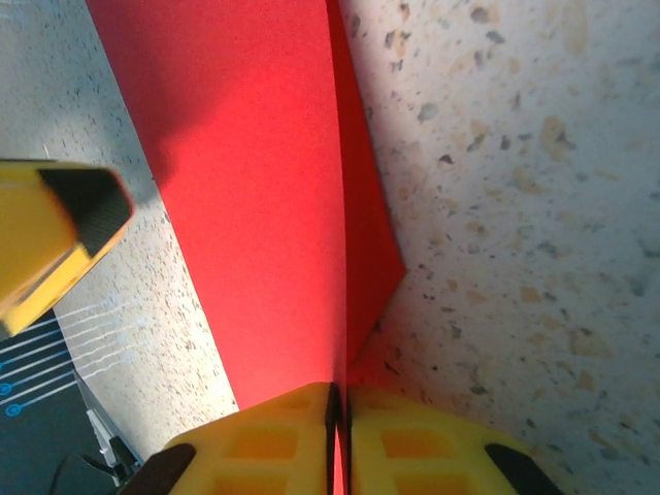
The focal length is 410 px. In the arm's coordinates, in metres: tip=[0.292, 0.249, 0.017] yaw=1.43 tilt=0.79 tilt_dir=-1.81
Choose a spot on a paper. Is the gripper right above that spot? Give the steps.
Paper: at (258, 155)
Going straight down, the gripper lands at: (363, 382)
Error right in the picture: about -0.033 m
Error up in the picture: about 0.052 m
Picture right, in the arm's axes = (cos(yaw), sin(yaw)) = (cos(1.43), sin(1.43)) = (0.140, 0.990)
Picture up, in the arm's axes = (-sin(yaw), cos(yaw)) = (-0.990, 0.140)
Move = error right * picture right + error up * picture up = -0.033 * (0.140, 0.990) + 0.052 * (-0.990, 0.140) = (-0.056, -0.025) m
Goal = tip + move = (0.292, 0.249) + (-0.056, -0.025) = (0.236, 0.224) m
Distance to move = sqrt((-0.056)^2 + (-0.025)^2) = 0.061 m
Lined up (within 0.02 m)? 0.061 >= 0.02, so no
